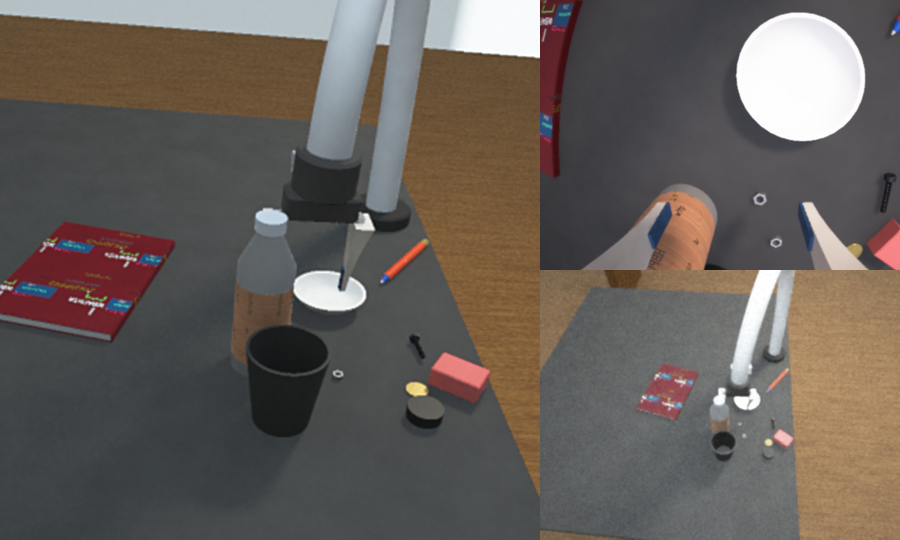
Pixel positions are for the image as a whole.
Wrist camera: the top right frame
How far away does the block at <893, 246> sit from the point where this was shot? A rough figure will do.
It's roughly 15 cm from the lens.
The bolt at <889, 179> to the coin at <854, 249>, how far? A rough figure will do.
The distance is about 8 cm.
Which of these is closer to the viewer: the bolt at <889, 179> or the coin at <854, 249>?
The bolt is closest.
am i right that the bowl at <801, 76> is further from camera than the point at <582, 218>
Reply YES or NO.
NO
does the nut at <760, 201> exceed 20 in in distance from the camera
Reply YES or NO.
NO
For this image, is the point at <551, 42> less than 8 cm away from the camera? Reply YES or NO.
NO
